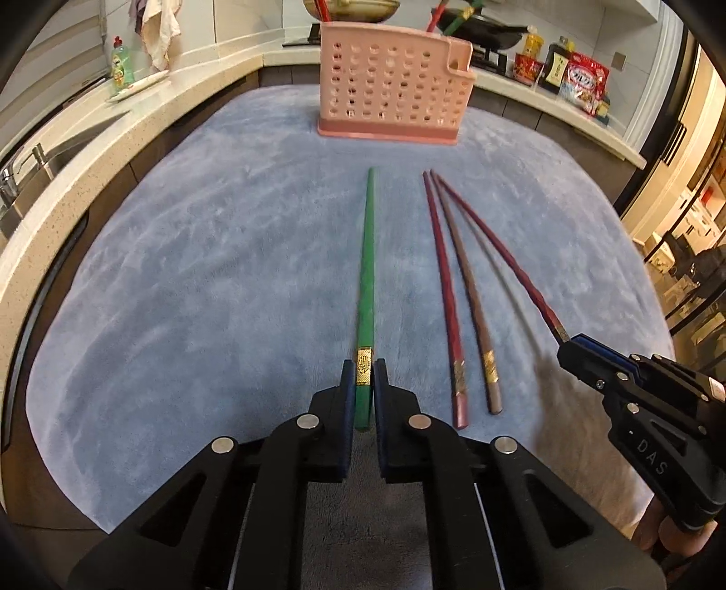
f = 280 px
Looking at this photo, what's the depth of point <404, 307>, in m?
Around 0.18 m.
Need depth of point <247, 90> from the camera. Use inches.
Around 20 in.
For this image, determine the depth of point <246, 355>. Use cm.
Around 15 cm.
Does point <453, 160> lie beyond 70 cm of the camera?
No.
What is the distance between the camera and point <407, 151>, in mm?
Around 294 mm.
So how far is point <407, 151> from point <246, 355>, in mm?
Around 275 mm.
